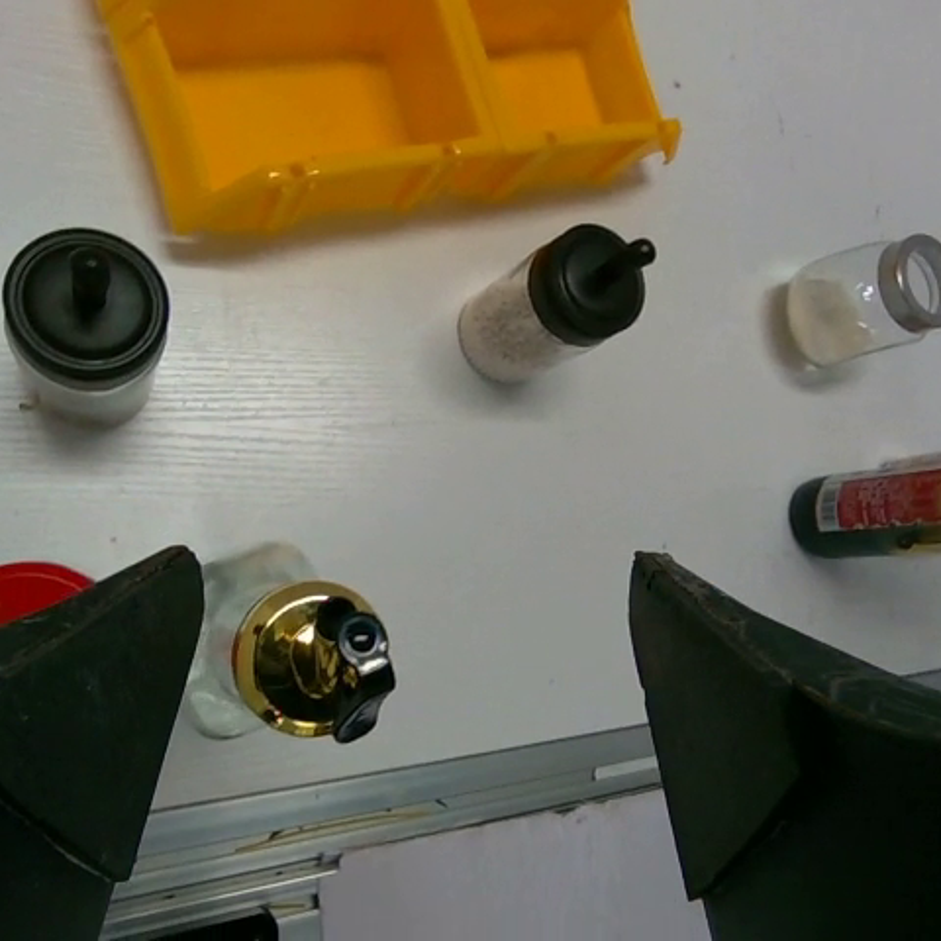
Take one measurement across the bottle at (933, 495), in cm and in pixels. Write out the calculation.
Physical size ≈ 6.4 cm
Edge pixels: (932, 456), (936, 552)
Size in the image = √((936 - 932)² + (552 - 456)²) = 96 px
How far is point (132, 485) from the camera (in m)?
0.402
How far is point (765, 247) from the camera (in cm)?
62.3
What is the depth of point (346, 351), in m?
0.461
